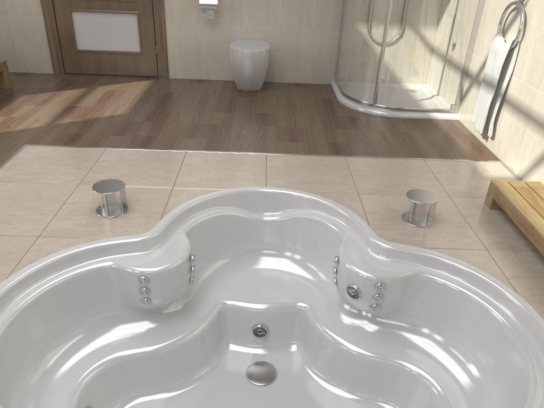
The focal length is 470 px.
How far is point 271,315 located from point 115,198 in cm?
94

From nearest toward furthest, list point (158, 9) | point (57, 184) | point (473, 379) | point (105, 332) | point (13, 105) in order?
1. point (473, 379)
2. point (105, 332)
3. point (57, 184)
4. point (13, 105)
5. point (158, 9)

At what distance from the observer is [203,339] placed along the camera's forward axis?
221 centimetres

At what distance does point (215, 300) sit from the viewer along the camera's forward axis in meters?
2.34

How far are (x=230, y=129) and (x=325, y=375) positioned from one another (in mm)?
1808

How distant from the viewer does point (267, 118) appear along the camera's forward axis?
3.56 meters

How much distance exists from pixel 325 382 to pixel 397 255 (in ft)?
2.28

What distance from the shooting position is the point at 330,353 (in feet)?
7.17

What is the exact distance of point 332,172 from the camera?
9.08 feet

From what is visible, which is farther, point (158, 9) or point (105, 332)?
point (158, 9)

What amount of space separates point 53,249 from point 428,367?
1675 millimetres

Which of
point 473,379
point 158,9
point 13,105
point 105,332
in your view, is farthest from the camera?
point 158,9

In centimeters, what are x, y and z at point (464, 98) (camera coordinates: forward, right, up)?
(361, 147, 81)

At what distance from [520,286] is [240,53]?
278 cm

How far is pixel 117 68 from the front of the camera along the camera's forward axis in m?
4.39

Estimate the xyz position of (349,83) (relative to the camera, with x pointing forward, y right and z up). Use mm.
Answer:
(3868, 639, 988)

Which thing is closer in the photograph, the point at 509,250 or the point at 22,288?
the point at 22,288

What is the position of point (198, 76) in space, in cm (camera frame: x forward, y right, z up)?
(442, -69, 120)

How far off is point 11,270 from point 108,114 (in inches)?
74.0

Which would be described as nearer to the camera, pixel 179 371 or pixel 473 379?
pixel 473 379

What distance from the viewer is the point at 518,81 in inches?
112

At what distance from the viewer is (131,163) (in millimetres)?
2768

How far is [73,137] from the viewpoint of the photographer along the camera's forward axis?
10.1 feet
